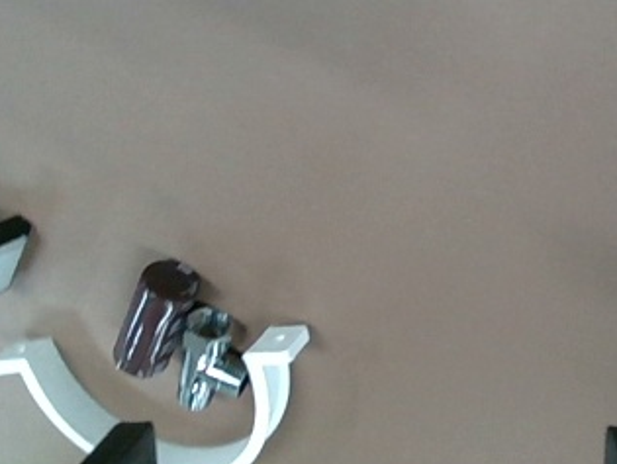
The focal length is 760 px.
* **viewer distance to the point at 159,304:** 15.6 inches.
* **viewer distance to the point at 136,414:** 19.0 inches.
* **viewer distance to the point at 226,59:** 13.6 inches.
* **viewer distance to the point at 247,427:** 17.6 inches.
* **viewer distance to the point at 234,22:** 13.2 inches.
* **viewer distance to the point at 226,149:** 14.5 inches.
